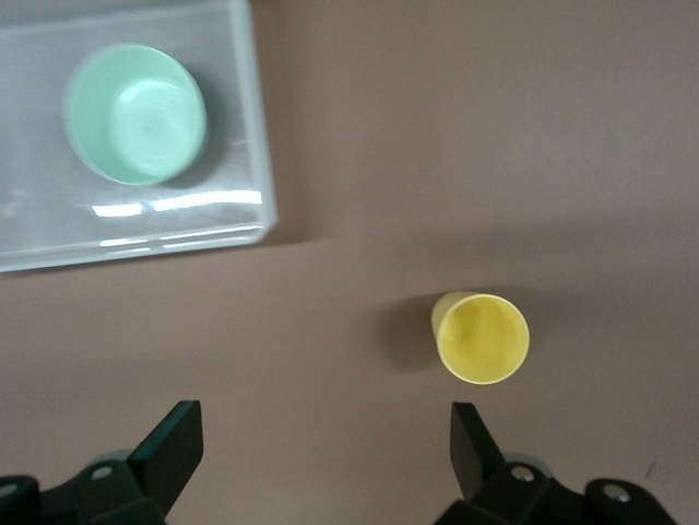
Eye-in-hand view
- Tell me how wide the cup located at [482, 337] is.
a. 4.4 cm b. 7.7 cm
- b
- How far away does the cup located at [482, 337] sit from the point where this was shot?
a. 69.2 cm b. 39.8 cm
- b
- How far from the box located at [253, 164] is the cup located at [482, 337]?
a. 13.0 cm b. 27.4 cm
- b
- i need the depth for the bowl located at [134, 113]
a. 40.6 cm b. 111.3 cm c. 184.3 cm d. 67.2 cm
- a
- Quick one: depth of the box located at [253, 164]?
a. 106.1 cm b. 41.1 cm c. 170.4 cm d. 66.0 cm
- b
